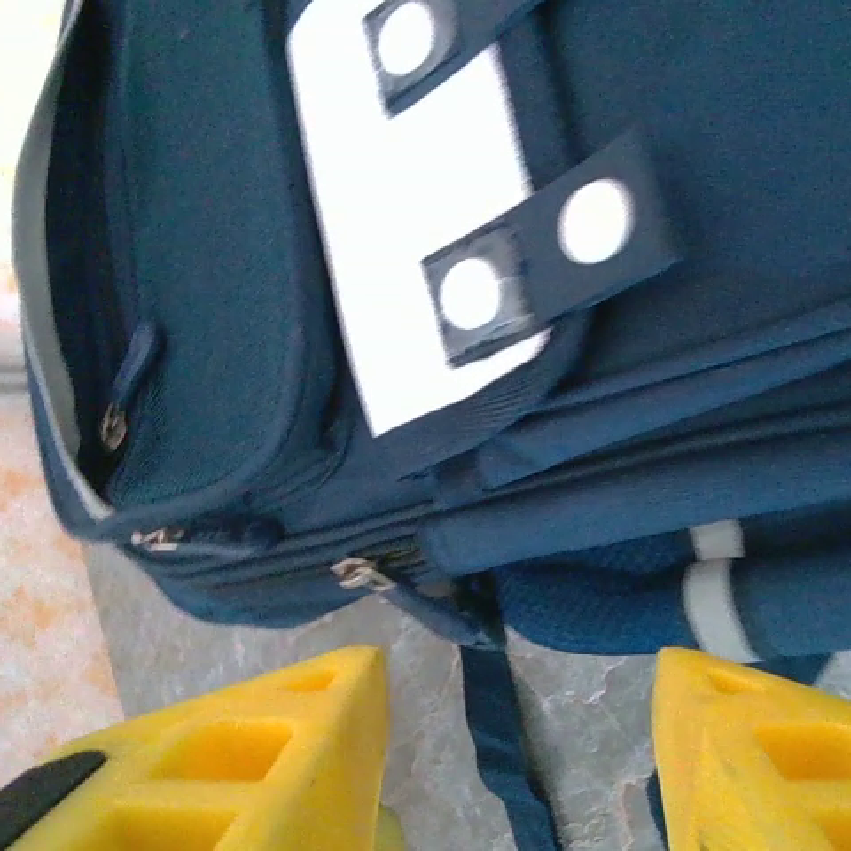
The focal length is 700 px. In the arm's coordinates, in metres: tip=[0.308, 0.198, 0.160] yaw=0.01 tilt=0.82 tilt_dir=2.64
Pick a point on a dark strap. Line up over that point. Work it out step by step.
Dark strap: pixel (504, 763)
Spot straight below the gripper: (767, 559)
Error right in the image ≈ -0.130 m
Error up in the image ≈ -0.124 m
Image right, in the arm's axes = (cos(yaw), sin(yaw)) = (cos(0.01), sin(0.01)) = (1.000, 0.010)
Image up, in the arm's axes = (-sin(yaw), cos(yaw)) = (-0.010, 1.000)
Move = error right * image right + error up * image up = -0.130 * (1.000, 0.010) + (-0.124) * (-0.010, 1.000) = (-0.129, -0.125) m
Target = tip + move = (0.308, 0.198) + (-0.129, -0.125) = (0.179, 0.073) m
Length of the move = sqrt((-0.129)^2 + (-0.125)^2) = 0.180 m
Lined up before the move (within 0.02 m)? 0.180 >= 0.02, so no
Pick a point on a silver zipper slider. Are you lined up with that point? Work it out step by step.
Silver zipper slider: pixel (355, 575)
Spot straight below the gripper: (767, 559)
Error right in the image ≈ -0.094 m
Error up in the image ≈ -0.014 m
Image right, in the arm's axes = (cos(yaw), sin(yaw)) = (cos(0.01), sin(0.01)) = (1.000, 0.010)
Image up, in the arm's axes = (-sin(yaw), cos(yaw)) = (-0.010, 1.000)
Move = error right * image right + error up * image up = -0.094 * (1.000, 0.010) + (-0.014) * (-0.010, 1.000) = (-0.094, -0.015) m
Target = tip + move = (0.308, 0.198) + (-0.094, -0.015) = (0.214, 0.183) m
Length of the move = sqrt((-0.094)^2 + (-0.015)^2) = 0.095 m
Lined up (within 0.02 m)? 0.095 >= 0.02, so no
